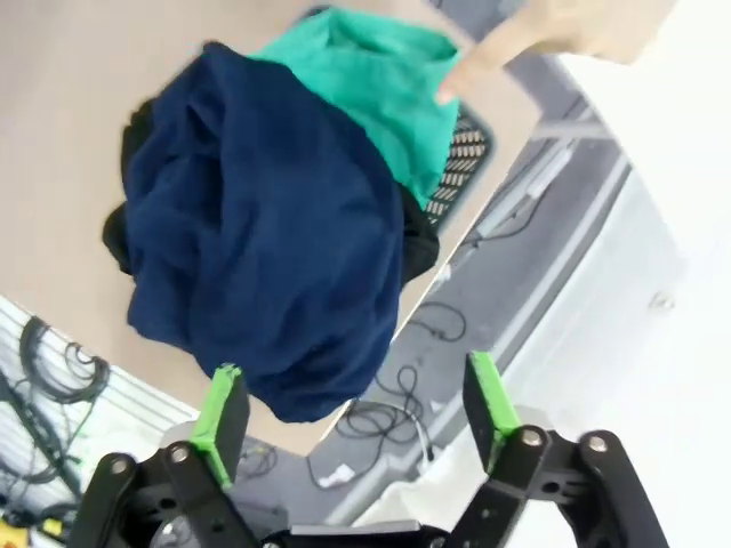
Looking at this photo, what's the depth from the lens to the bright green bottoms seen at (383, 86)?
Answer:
0.320 m.
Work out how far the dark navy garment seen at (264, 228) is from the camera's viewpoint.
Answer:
0.206 m.
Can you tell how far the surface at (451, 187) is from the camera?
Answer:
0.398 m.
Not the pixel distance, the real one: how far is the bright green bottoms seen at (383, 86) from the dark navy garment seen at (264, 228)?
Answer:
0.190 m.
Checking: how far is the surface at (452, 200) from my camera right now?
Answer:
0.387 m.
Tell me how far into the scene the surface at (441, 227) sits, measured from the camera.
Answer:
0.387 m.
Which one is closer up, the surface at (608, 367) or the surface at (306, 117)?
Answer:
The surface at (306, 117).
